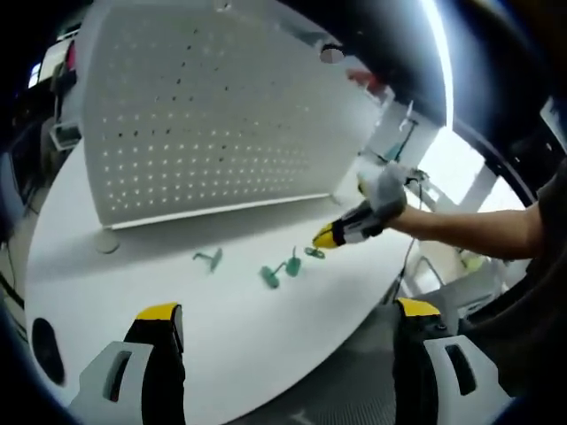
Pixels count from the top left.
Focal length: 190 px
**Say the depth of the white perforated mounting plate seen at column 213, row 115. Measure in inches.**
approx. 9.7 inches

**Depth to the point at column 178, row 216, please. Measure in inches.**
approx. 13.3 inches

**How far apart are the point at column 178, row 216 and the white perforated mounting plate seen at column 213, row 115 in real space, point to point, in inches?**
approx. 8.2 inches

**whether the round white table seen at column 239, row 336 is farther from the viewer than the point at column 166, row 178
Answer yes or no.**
no

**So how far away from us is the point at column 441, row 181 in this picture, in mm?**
approx. 3665 millimeters

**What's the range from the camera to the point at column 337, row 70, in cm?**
approx. 30.4 centimeters

